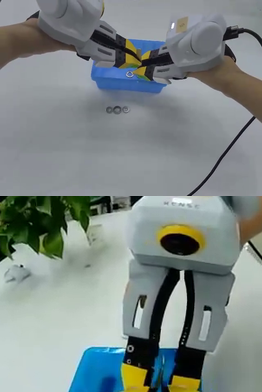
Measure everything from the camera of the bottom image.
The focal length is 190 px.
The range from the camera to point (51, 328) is 13.2 in.
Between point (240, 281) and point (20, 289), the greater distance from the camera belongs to point (20, 289).
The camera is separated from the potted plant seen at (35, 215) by 15.9 in.
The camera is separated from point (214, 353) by 9.0 in.
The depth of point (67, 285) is 18.6 in.
